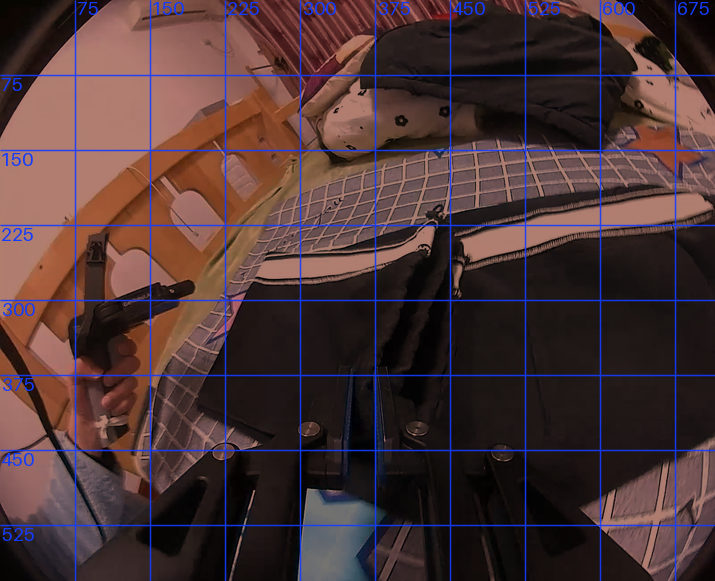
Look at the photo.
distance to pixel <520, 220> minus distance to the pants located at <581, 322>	7.9 centimetres.
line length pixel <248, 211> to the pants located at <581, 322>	89.7 centimetres.
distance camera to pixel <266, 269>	39.2 centimetres.
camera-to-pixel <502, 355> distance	17.2 centimetres.
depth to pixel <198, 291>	59.5 centimetres.
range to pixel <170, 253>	57.4 centimetres.
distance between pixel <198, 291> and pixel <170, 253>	13.5 centimetres.
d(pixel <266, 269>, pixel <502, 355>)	33.7 centimetres.
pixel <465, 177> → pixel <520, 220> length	16.9 centimetres.
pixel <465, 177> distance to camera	36.1 centimetres.
